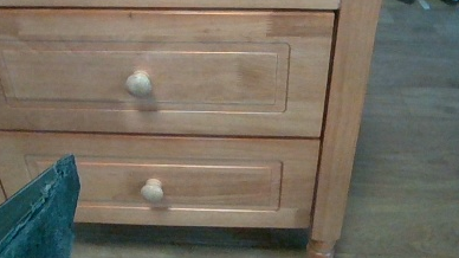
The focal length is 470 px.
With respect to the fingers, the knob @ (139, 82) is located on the left.
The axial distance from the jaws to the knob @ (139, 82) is 0.31 m.
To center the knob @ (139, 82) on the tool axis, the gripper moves 0.09 m left and 0.18 m down.
